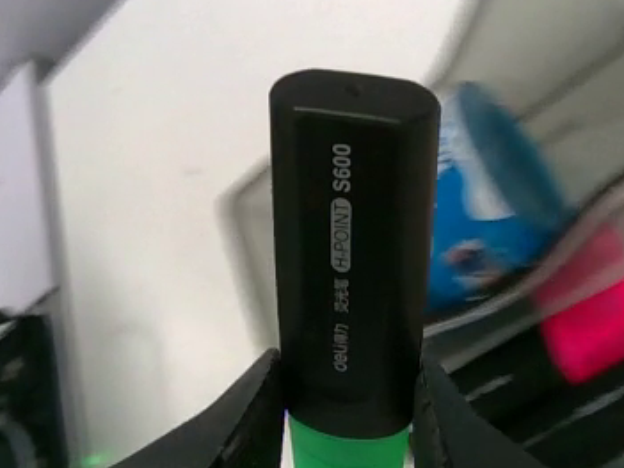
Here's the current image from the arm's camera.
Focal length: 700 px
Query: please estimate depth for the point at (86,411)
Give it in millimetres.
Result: Roughly 425mm from the viewpoint.
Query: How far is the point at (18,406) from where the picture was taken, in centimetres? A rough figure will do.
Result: I'd say 46cm.
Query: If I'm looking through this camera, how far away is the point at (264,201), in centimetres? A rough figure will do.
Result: Roughly 27cm from the viewpoint.
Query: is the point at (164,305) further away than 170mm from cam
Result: yes
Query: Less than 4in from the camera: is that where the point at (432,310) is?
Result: no
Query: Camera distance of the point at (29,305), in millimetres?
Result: It's about 487mm away.
